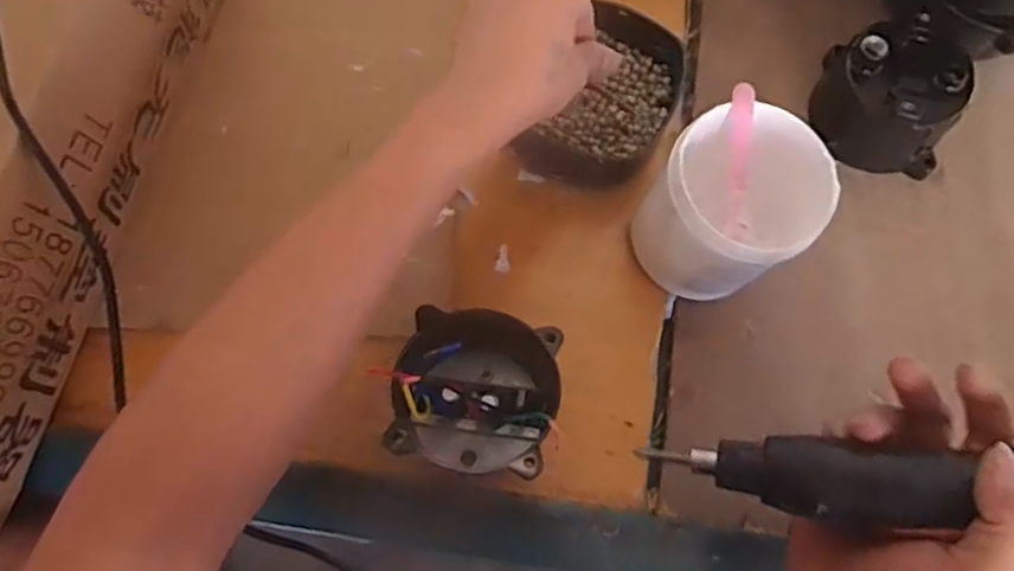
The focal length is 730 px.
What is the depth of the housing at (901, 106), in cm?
50.9
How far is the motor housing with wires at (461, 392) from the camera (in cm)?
44.5
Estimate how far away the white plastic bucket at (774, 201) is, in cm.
45.4
